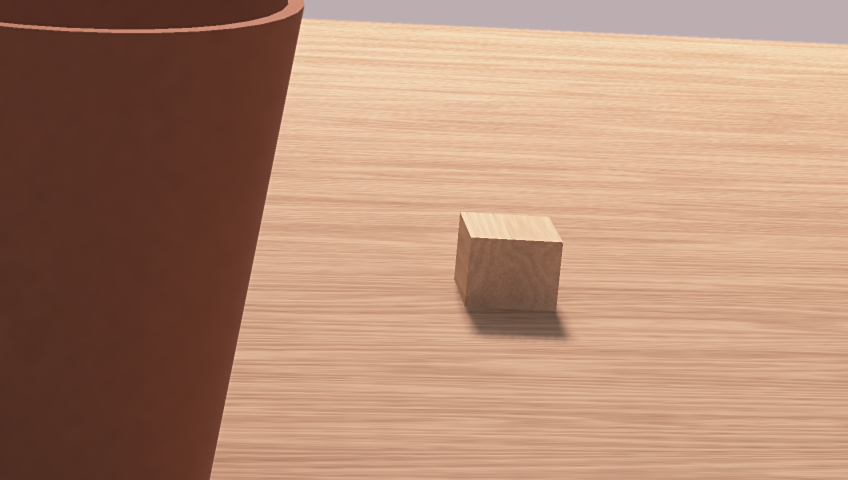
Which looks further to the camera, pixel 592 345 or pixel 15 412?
pixel 592 345

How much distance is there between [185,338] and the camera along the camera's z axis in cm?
42.2

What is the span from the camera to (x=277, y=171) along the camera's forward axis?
74.2 centimetres

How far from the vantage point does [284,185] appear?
72.6 cm

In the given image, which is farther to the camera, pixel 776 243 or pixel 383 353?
pixel 776 243

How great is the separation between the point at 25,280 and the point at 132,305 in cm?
2.0

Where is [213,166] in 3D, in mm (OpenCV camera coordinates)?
(-37, -13, 411)

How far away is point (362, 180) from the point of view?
2.428 feet

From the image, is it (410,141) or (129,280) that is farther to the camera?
(410,141)

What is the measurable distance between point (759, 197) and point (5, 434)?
39.6 centimetres

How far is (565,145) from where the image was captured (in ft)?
2.666

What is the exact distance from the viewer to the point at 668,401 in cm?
55.7

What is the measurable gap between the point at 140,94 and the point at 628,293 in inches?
10.67

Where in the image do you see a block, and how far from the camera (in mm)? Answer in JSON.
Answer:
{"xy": [508, 261], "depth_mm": 615}

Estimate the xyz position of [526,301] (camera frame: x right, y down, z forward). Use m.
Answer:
(0.027, 0.016, 0.618)

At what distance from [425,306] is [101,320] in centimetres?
21.3

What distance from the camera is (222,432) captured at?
20.13 inches

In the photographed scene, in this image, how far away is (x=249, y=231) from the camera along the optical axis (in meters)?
0.431
